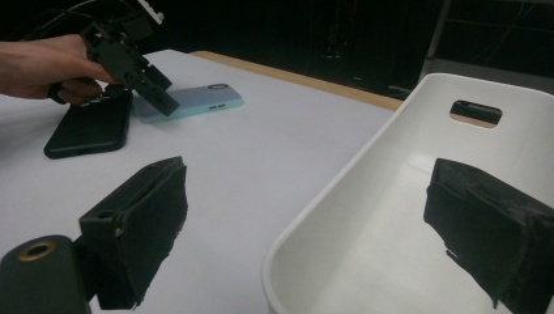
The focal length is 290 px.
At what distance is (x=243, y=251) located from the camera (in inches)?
8.38

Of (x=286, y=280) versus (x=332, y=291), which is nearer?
(x=286, y=280)

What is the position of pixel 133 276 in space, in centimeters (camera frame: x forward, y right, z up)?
(6.5, -3.3, -2.8)

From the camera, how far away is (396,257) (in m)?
0.210

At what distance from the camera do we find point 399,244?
0.722ft

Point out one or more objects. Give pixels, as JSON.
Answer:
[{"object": "white tray", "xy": [393, 131]}]

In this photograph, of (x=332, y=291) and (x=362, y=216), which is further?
(x=362, y=216)

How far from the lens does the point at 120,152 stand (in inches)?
12.39

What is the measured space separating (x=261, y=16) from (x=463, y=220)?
1.626m

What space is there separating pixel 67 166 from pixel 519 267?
1.165ft

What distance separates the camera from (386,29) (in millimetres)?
1648

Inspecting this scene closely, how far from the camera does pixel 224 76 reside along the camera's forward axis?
0.526 meters

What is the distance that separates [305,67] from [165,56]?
1.114 m

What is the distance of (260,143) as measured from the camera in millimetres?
339

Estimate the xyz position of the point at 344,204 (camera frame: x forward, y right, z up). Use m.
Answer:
(0.158, 0.038, -0.027)

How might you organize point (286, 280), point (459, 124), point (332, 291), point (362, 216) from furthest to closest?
point (459, 124)
point (362, 216)
point (332, 291)
point (286, 280)

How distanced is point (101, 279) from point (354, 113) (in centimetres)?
39.1

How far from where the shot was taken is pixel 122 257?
2.43 inches
